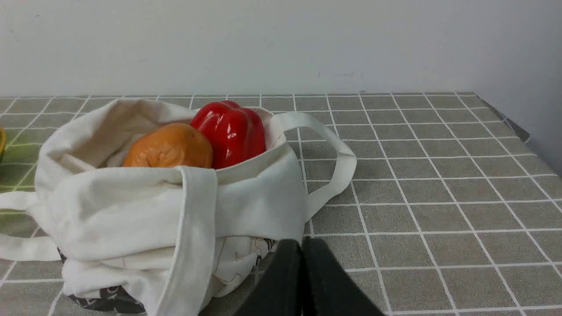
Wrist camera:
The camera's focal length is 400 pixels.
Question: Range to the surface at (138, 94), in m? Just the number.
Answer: 0.523

